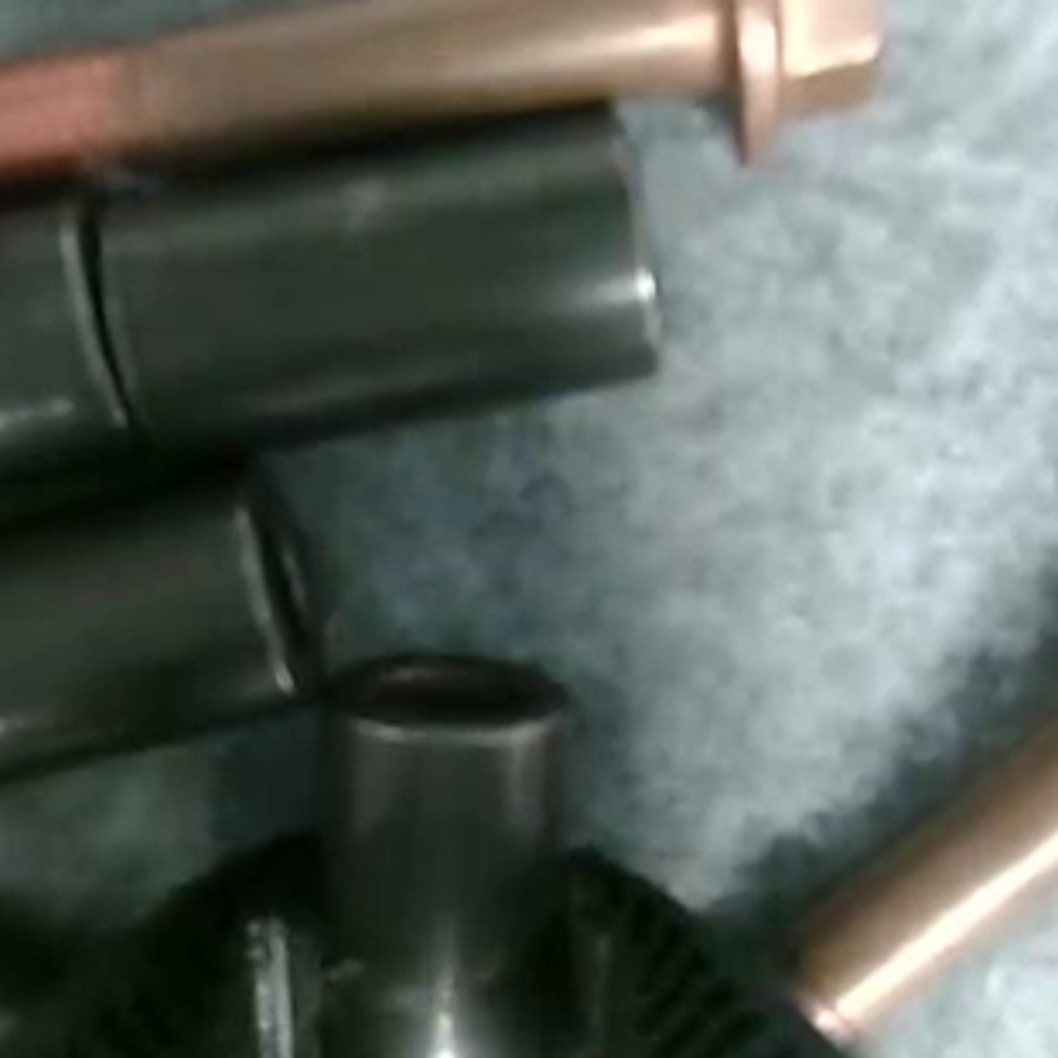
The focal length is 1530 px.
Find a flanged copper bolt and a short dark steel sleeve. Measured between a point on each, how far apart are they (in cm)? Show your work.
Flanged copper bolt: at (312, 59), depth: about 9.4 cm
Short dark steel sleeve: at (438, 776), depth: about 9.8 cm
Offset across the image: about 4.5 cm
Depth offset = 9.8 - 9.4 = 0.4 cm
Straight-line distance = sqrt(offset across the image^2 + depth offset^2) = sqrt(4.5^2 + 0.4^2) = 4.5 cm
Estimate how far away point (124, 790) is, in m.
0.115
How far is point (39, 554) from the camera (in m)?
0.099
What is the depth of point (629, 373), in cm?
9.7
